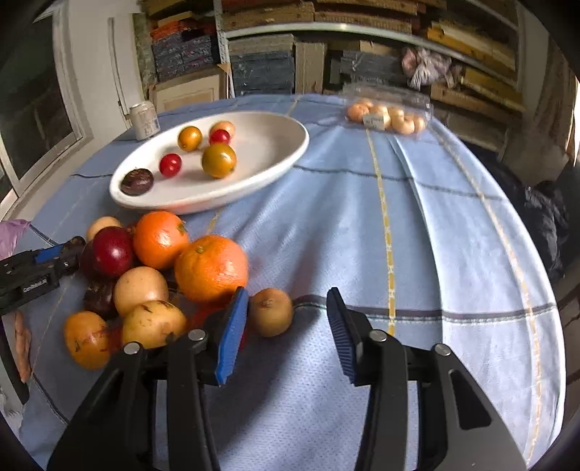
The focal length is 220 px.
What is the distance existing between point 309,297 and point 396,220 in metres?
0.112

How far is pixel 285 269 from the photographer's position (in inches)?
6.27

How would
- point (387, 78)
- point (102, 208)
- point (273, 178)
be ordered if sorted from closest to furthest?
point (273, 178), point (102, 208), point (387, 78)

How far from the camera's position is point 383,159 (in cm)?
26.2

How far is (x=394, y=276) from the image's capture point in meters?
0.148

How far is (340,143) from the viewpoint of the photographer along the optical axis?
0.961 ft

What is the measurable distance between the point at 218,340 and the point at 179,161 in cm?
23.4

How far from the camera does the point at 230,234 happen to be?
0.184 metres

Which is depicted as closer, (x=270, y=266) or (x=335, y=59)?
(x=270, y=266)

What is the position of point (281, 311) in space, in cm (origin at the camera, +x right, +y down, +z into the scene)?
(-0.3, 3.9, 11.4)

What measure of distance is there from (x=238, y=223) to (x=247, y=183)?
1.51 inches

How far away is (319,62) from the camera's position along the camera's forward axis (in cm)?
96.0

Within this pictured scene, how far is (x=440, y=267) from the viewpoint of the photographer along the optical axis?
0.147 metres

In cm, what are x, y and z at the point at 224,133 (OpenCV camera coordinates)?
(-8.3, -14.0, 26.6)

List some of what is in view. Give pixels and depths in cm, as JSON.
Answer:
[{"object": "small brown round fruit", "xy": [271, 312], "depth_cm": 11.2}]

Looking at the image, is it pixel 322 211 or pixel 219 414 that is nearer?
pixel 219 414

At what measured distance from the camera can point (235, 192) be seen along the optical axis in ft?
0.571

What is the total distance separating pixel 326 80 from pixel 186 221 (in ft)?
4.296
